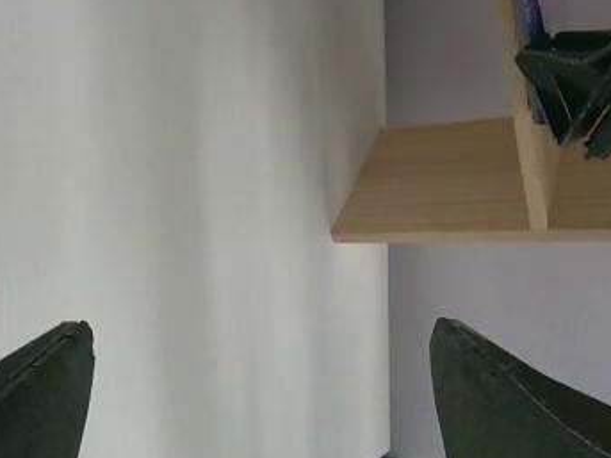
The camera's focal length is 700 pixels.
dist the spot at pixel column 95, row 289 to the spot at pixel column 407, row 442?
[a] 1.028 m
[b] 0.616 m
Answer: [b] 0.616 m
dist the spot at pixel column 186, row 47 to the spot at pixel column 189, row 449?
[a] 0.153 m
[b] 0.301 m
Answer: [b] 0.301 m
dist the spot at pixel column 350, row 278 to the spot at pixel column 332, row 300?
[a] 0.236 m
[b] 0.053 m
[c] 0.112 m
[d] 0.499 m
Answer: [b] 0.053 m
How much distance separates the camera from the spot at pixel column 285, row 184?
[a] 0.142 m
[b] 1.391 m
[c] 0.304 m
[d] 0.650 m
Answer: [d] 0.650 m
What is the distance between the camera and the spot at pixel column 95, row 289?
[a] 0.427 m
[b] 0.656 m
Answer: [a] 0.427 m
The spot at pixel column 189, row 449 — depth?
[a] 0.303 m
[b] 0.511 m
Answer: [b] 0.511 m
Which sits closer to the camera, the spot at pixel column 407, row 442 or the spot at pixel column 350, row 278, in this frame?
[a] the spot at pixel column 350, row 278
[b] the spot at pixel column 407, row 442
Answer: [a] the spot at pixel column 350, row 278
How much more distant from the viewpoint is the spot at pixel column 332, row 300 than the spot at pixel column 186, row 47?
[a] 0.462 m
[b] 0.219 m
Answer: [b] 0.219 m
